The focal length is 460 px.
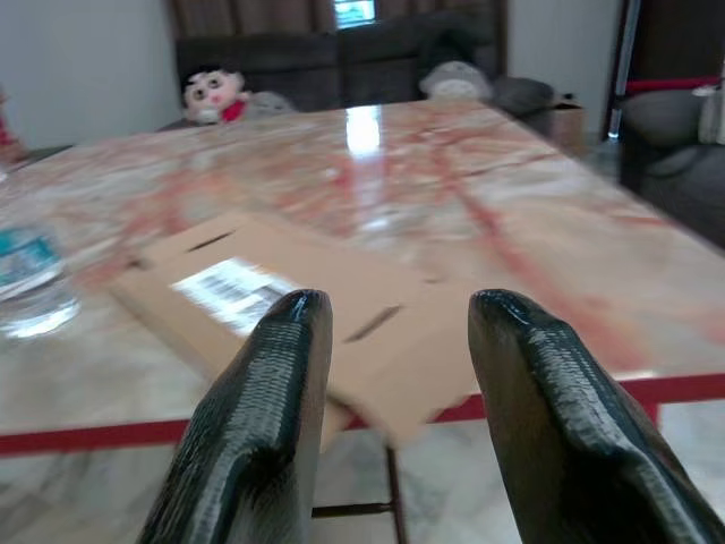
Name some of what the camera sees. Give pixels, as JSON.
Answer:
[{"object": "cardboard", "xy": [340, 291]}]

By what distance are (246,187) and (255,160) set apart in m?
0.149

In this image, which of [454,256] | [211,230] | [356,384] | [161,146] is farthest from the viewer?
[161,146]

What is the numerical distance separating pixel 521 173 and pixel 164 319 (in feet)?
1.236

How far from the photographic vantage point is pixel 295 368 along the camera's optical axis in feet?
0.213

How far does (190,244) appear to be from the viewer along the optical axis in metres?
0.402

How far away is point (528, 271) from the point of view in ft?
1.025

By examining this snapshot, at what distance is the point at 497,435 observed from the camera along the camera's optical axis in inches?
3.38

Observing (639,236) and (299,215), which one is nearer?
(639,236)

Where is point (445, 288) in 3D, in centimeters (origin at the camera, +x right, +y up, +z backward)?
(5.3, -1.2, -30.0)

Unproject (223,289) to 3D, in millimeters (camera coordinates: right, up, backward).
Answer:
(-101, -14, -328)

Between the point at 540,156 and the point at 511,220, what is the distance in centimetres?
19.1

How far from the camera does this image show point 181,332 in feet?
0.954

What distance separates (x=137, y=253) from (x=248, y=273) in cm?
13.4

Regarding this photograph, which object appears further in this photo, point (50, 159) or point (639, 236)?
point (50, 159)

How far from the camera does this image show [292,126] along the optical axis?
2.786ft

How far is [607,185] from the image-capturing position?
0.437 meters

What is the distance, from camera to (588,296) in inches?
11.09
